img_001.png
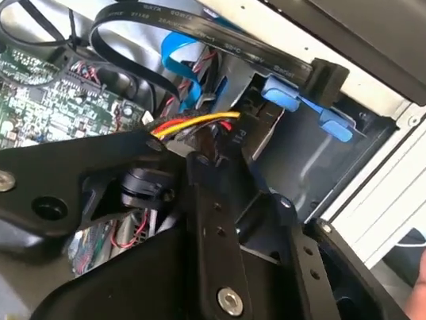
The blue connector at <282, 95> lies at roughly 13.2 centimeters from the camera.
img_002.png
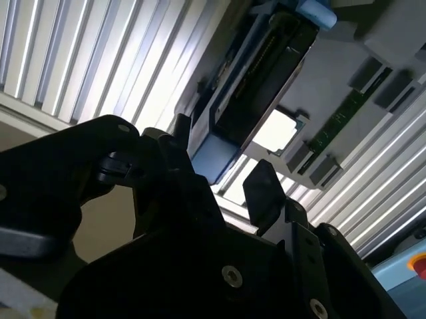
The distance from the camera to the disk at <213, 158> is 14.4 centimeters.
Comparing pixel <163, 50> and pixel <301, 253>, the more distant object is pixel <163, 50>.
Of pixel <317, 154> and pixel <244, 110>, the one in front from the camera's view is pixel <244, 110>.
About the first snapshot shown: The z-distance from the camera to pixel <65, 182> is 7.4 centimeters.
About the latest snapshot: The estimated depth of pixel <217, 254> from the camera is 6.8 centimeters.
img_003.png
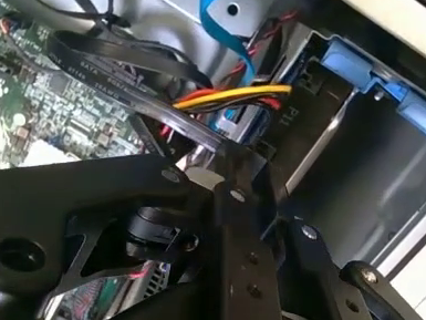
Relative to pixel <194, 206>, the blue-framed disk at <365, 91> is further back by 3.3 centimeters.
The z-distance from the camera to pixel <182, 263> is 10.7 centimeters.
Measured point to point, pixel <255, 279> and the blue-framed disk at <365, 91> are 8.5 centimeters apart.
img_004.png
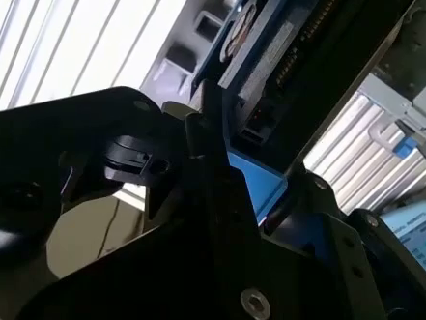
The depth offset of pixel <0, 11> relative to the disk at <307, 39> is 33.5 centimeters.
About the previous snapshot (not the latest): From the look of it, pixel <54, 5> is 29.7 centimeters from the camera.
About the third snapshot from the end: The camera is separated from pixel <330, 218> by 37.3 centimeters.
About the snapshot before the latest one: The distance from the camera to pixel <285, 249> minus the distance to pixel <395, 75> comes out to -2.9 centimeters.
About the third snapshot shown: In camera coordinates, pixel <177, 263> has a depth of 10.7 centimeters.
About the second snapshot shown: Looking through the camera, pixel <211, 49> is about 26.1 centimeters away.
